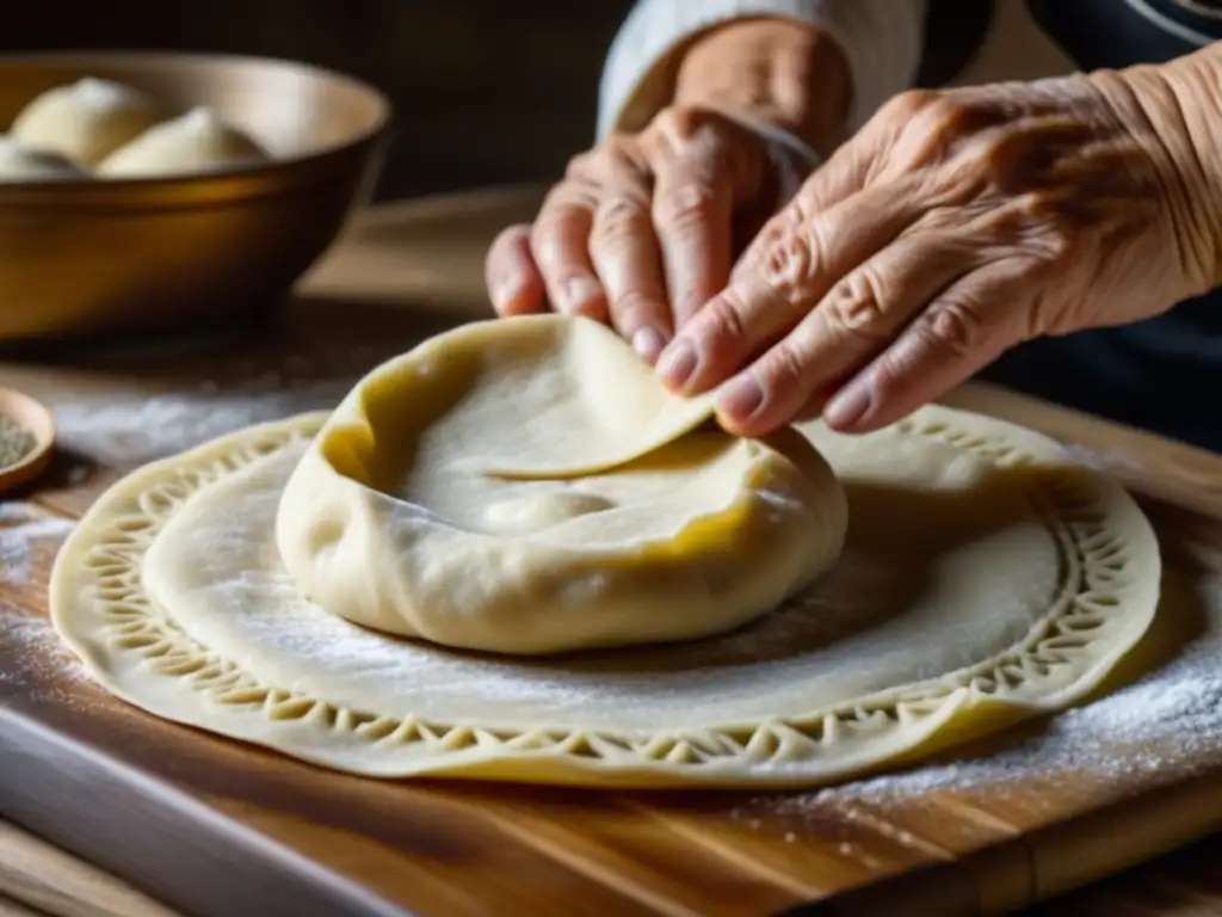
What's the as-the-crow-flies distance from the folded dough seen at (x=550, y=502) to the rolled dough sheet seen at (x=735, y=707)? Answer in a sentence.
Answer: The Euclidean distance from the folded dough seen at (x=550, y=502) to the rolled dough sheet seen at (x=735, y=707) measures 9.6 centimetres.
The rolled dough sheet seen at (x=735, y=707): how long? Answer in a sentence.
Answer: Measured end to end, the rolled dough sheet seen at (x=735, y=707) is approximately 29.6 centimetres.
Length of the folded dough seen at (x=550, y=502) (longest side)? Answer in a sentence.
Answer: Physically, the folded dough seen at (x=550, y=502) is about 15.7 centimetres in length.
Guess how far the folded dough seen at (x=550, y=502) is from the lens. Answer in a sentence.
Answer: The folded dough seen at (x=550, y=502) sits 75.6 centimetres from the camera.
